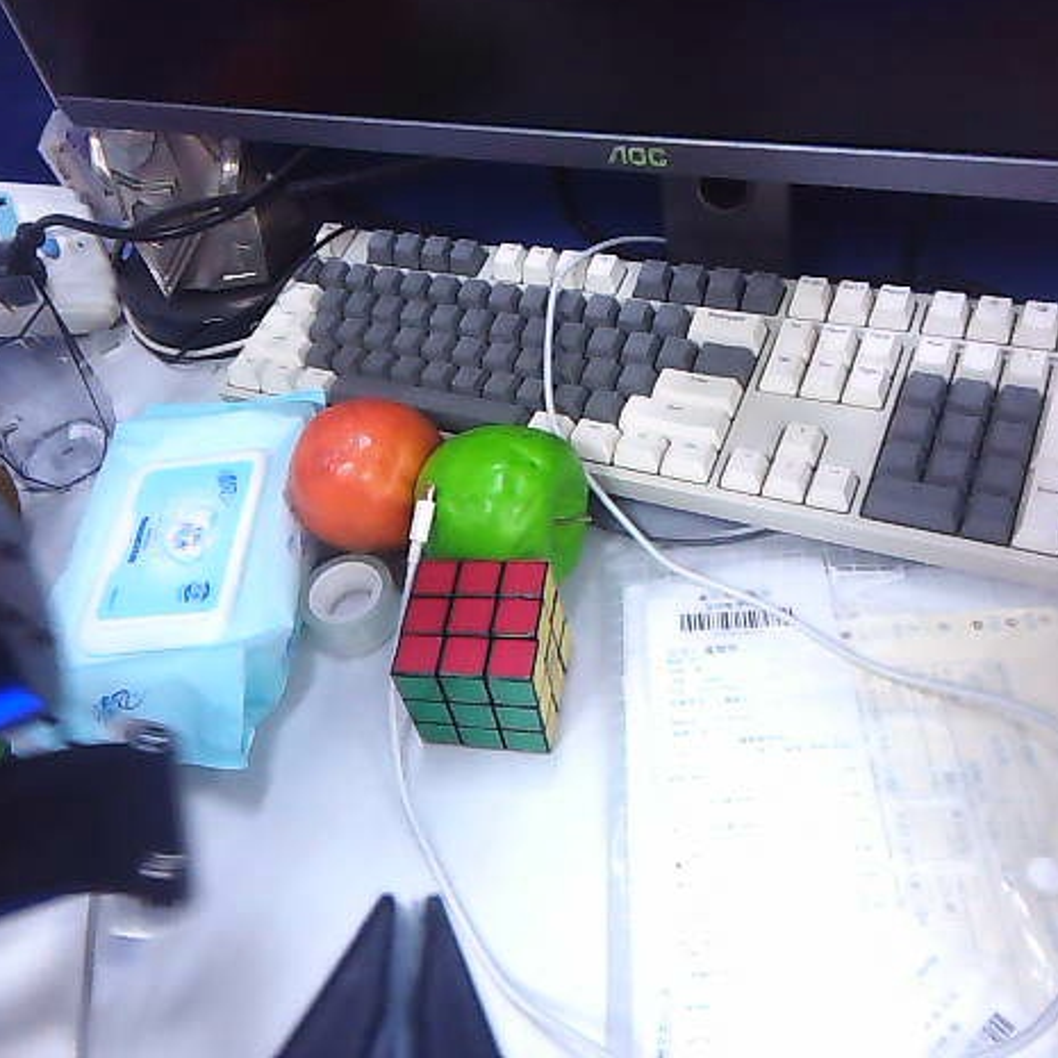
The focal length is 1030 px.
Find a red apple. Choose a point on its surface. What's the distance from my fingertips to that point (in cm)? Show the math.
Where the fingertips would meet: at (408, 911), depth ≈ 9.6 cm
Red apple: at (367, 474), depth ≈ 47.5 cm
Forward = object depth − fingertip depth = 47.5 − 9.6 = 37.9 cm
Right of the fingertips ≈ -5.4 cm
Down from the fingertips ≈ -5.3 cm
Distance = √(forward² + right² + down²) = √(37.9² + (-5.4)² + (-5.3)²) = 38.6 cm
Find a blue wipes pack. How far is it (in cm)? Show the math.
Location: (185, 567)
Edges: (67, 563), (301, 585)
Size in pixels = √((301 − 67)² + (585 − 563)²) = 235 px
Real size ≈ 11.8 cm
Depth = focal length × real size ÷ size in pixels = 1030 × 11.8 ÷ 235 = 51.7 cm
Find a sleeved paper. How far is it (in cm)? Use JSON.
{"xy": [856, 811], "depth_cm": 38.2}
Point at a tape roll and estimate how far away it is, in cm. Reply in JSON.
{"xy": [351, 592], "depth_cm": 49.9}
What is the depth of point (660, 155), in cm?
39.9
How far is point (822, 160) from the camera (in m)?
0.372
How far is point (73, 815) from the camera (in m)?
0.295
